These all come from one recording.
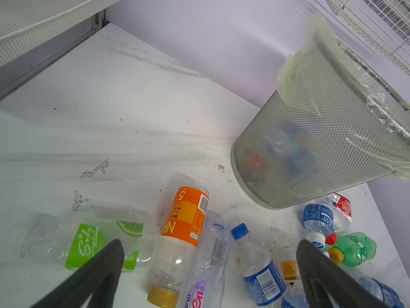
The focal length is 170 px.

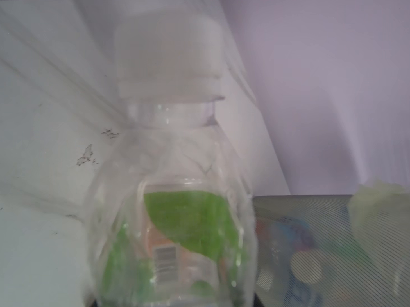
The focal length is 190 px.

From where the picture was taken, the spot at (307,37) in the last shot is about 46.7 cm away.
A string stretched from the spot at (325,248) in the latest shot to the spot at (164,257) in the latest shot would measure 24.7 cm.
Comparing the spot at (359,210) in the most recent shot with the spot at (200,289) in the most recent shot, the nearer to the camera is the spot at (200,289) in the most recent shot.
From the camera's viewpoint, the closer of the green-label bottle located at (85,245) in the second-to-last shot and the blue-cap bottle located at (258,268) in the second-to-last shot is the green-label bottle.
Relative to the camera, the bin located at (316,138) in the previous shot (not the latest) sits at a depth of 25.4 cm.
